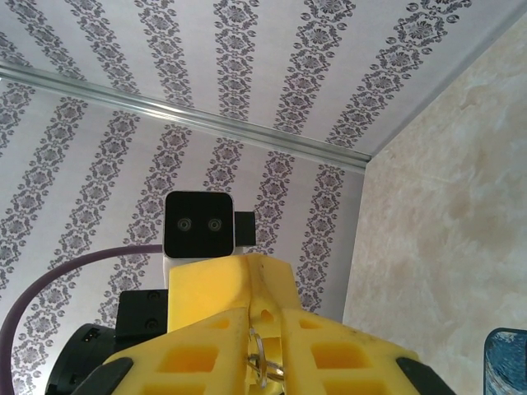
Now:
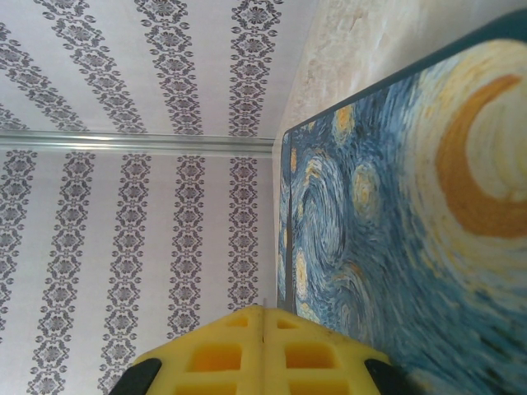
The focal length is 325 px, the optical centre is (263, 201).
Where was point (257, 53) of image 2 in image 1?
[399, 68]
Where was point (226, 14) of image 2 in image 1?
[390, 23]
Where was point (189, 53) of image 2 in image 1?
[331, 54]
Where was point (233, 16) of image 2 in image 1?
[395, 27]
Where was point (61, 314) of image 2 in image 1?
[131, 276]
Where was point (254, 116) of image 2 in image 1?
[361, 128]
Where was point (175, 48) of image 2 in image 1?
[320, 46]
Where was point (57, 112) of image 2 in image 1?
[173, 83]
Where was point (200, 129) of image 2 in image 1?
[300, 129]
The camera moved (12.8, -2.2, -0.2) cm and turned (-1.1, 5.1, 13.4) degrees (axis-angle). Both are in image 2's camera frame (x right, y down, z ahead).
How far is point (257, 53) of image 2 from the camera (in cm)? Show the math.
In image 1: (399, 68)
Lens distortion: small
Corrected for the turn = (399, 68) rotated by (1.1, -5.1, -13.4) degrees = (333, 40)
Parallax in x = 333 − 257 = 76 px
Pixels from centre = 333 − 263 = 70 px
Depth = (focal length × move right − pixels from centre × move ahead) / parallax = (325 × 12.8 − 70 × (-0.2)) / 76 = (4160 − (-14)) / 76 = 4174 / 76 = 54.9 cm
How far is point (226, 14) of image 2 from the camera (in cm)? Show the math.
In image 1: (390, 23)
Lens distortion: small
Corrected for the turn = (390, 23) rotated by (1.1, -5.1, -13.4) degrees = (315, -2)
Parallax in x = 315 − 226 = 89 px
Pixels from centre = 315 − 263 = 52 px
Depth = (focal length × move right − pixels from centre × move ahead) / parallax = (325 × 12.8 − 52 × (-0.2)) / 89 = (4160 − (-10.4)) / 89 = 4170.4 / 89 = 46.9 cm
